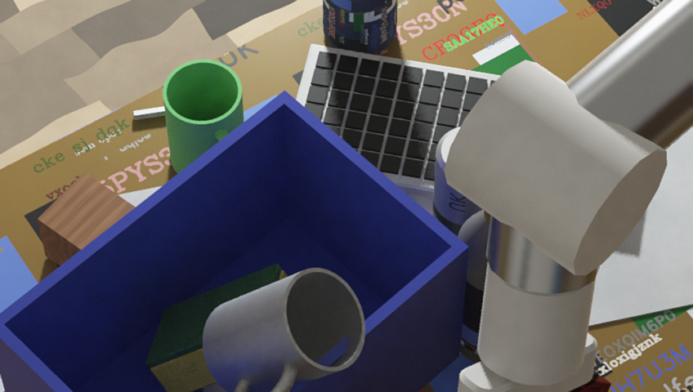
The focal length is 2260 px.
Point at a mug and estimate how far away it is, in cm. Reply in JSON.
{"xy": [200, 101], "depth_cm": 192.3}
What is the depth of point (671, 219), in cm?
190.2
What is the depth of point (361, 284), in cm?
186.5
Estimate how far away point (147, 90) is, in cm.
276.2
